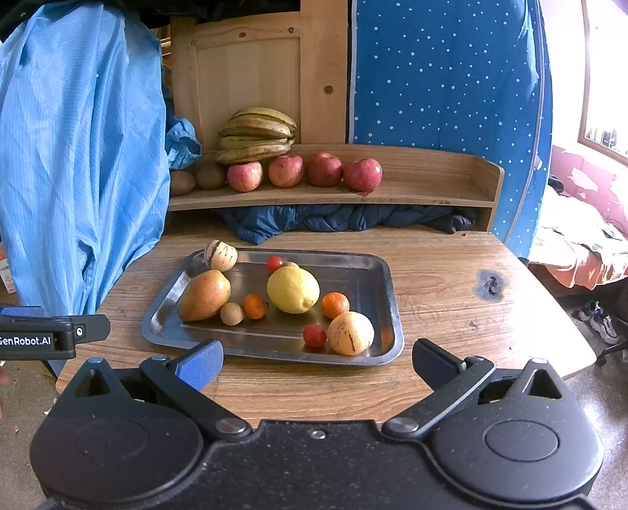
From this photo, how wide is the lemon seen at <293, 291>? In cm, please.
It measures about 5.8 centimeters.
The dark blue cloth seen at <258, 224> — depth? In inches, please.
18.8 inches, roughly.
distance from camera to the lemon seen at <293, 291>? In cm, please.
The camera is 31.6 centimeters from the lemon seen at <293, 291>.
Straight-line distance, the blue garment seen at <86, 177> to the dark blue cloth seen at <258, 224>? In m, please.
Around 0.289 meters, point to point.
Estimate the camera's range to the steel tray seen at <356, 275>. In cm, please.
40.7 centimeters or so.
